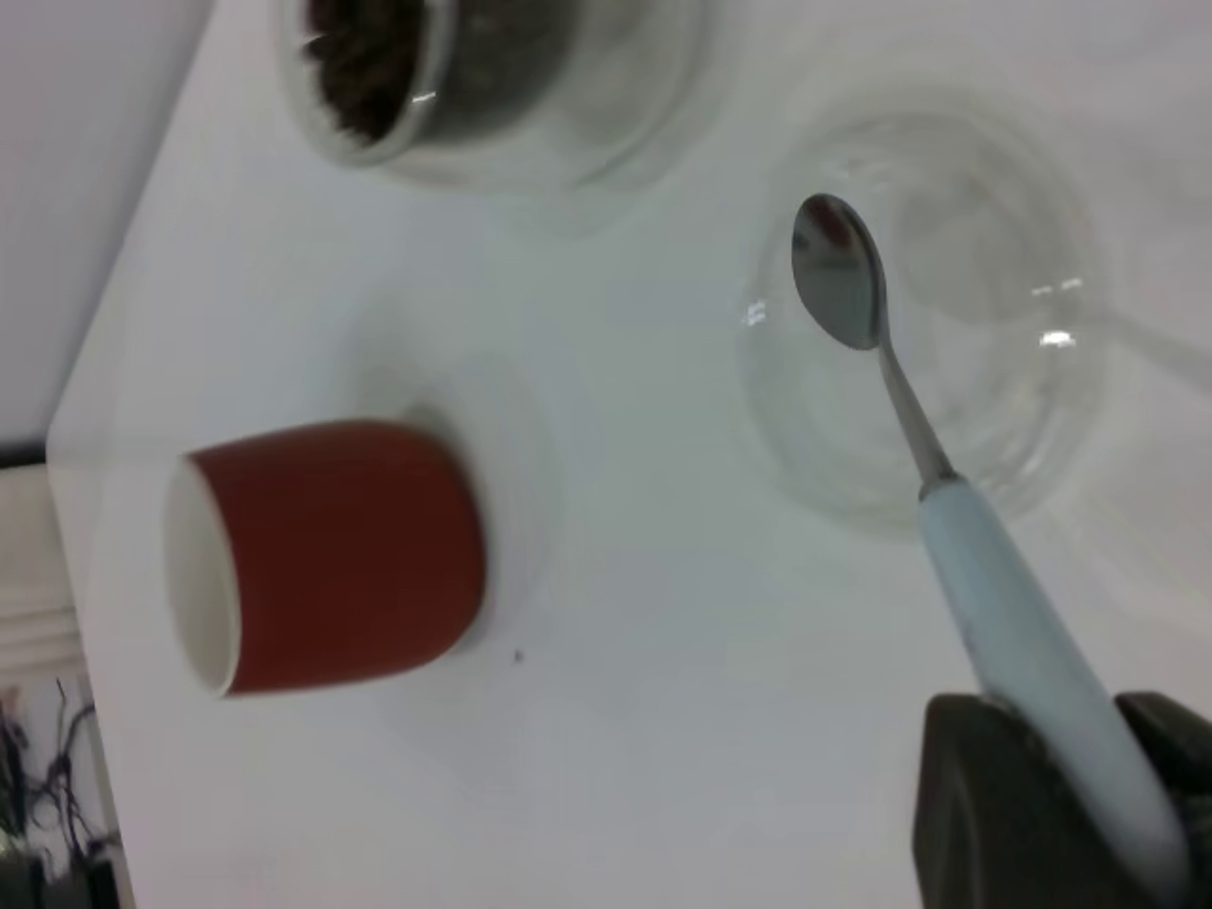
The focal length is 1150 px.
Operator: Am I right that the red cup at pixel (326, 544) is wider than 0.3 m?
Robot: No.
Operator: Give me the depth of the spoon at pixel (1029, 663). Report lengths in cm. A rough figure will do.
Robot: 12 cm.
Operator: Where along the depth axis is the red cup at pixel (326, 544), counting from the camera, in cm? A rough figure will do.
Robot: 36 cm.
